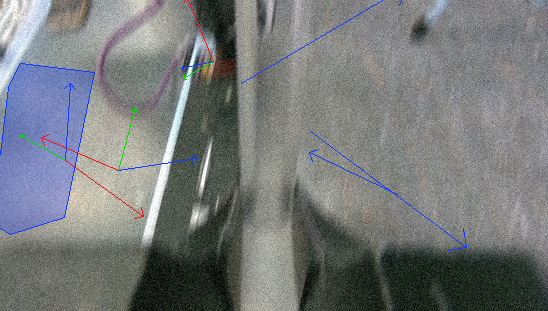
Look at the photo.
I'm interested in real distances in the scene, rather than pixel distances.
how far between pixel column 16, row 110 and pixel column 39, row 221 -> 22cm
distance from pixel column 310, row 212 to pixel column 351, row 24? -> 45cm
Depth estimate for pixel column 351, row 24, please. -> 47cm
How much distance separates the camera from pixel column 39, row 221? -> 38cm
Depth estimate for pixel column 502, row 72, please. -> 39cm
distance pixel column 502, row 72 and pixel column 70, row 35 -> 72cm
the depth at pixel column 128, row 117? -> 44cm
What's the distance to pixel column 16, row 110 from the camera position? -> 47cm
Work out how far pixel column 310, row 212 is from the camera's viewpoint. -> 10cm
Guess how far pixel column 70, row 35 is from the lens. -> 54cm
